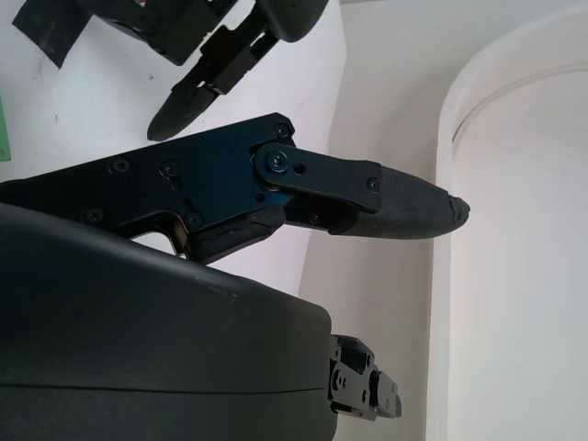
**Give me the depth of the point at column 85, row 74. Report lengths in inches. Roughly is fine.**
Maybe 9 inches.

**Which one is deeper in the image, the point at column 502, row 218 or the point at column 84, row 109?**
That's the point at column 502, row 218.

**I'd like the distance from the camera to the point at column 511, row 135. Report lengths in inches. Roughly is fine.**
It's about 30 inches away.

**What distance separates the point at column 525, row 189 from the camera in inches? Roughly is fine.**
Depth: 28 inches.

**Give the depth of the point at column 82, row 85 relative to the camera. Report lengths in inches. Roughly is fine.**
Roughly 9 inches.

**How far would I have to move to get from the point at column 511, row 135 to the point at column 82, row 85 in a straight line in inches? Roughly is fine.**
It comes to 32 inches.

